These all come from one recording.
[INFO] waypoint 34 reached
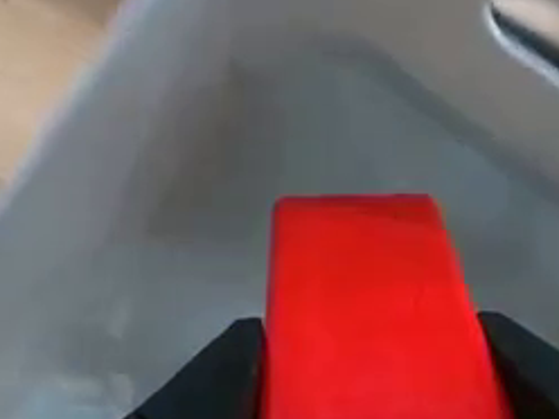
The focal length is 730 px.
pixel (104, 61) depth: 0.093 m
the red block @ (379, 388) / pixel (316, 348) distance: 0.010 m
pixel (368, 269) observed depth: 0.108 m
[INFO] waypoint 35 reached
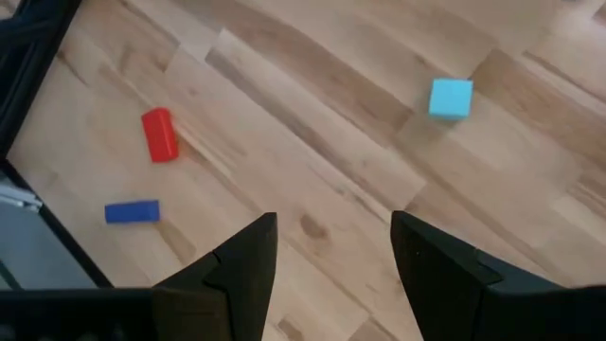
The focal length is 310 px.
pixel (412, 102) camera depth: 0.286 m
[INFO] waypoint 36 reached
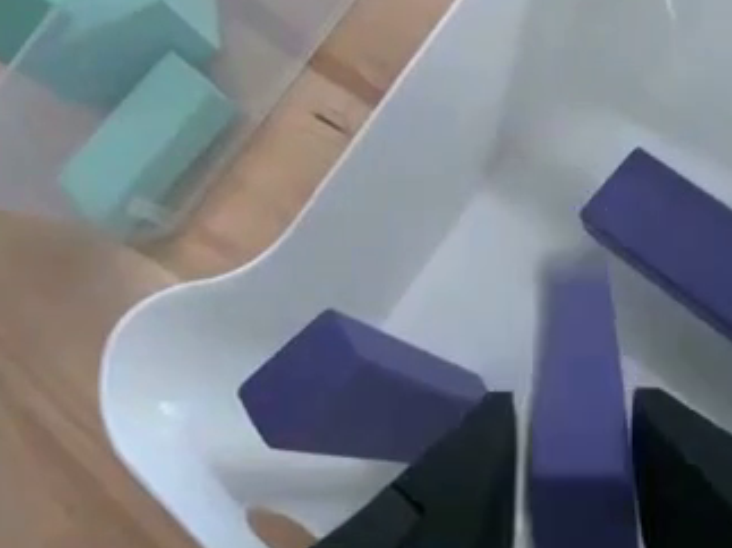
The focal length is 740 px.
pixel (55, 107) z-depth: 0.311 m
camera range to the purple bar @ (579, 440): 0.097 m
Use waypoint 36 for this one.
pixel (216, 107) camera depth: 0.262 m
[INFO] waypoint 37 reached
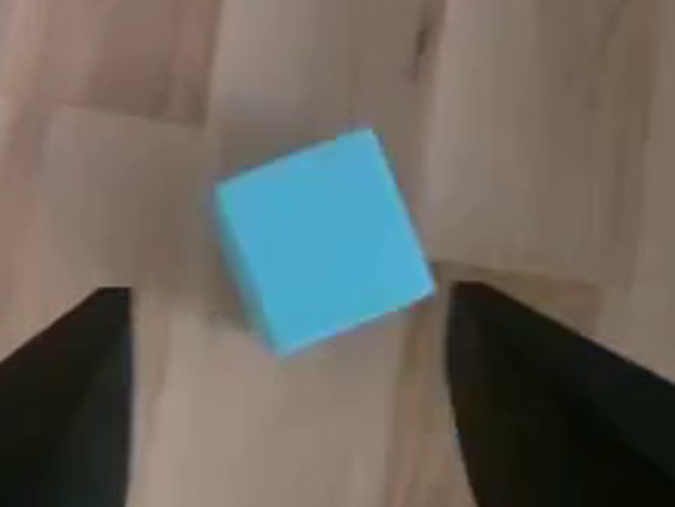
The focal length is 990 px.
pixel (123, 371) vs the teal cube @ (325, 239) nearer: Pixel (123, 371)
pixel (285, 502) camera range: 0.194 m
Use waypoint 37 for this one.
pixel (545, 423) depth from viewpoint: 0.085 m
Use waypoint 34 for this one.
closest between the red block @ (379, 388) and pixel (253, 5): The red block @ (379, 388)
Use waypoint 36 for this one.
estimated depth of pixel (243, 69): 0.280 m
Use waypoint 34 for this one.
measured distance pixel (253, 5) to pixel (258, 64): 0.034 m
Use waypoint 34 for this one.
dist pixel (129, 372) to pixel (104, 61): 0.096 m
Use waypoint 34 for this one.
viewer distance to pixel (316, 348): 0.092 m
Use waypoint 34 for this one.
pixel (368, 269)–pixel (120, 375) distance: 0.085 m
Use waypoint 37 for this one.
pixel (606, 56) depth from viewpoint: 0.205 m
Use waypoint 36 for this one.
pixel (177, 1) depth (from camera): 0.269 m
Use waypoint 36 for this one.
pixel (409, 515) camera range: 0.068 m
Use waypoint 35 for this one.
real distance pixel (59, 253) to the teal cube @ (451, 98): 0.546 m
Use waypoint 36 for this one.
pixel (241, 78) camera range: 0.280 m
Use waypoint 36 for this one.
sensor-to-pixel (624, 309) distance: 0.188 m
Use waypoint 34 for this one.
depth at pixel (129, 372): 0.169 m
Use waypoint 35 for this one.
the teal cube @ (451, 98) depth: 0.250 m
